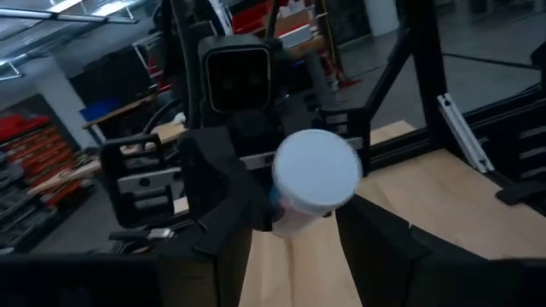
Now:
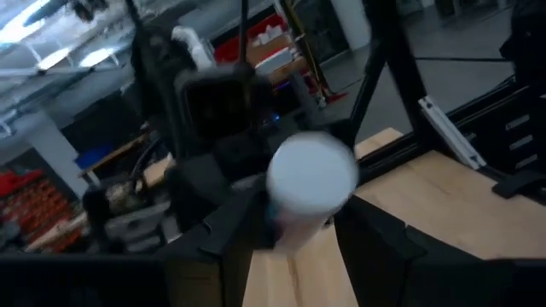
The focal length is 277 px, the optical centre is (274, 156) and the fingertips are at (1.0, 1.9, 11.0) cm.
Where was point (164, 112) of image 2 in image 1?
[185, 76]
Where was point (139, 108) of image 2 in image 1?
[161, 68]
